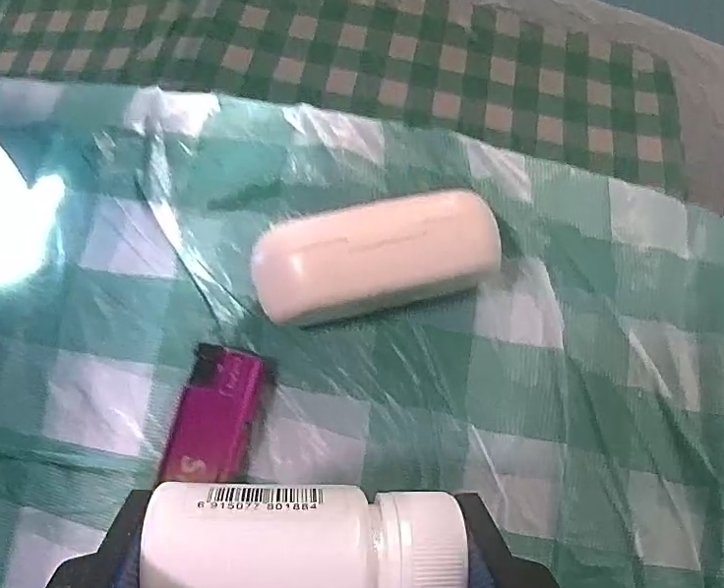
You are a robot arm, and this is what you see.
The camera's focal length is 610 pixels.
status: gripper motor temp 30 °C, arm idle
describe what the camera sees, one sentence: A white bottle with a barcode is at the gripper, with a pink-purple lighter and a pale rounded case lying on a green and white checked plastic sheet.
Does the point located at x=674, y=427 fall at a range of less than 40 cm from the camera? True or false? True.
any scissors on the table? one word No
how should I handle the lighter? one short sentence Grip it gently by the body and keep it away from heat.
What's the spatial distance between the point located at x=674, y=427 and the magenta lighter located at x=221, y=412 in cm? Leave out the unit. 14.9
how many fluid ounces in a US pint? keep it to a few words 16 fluid ounces
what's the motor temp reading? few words 30 °C
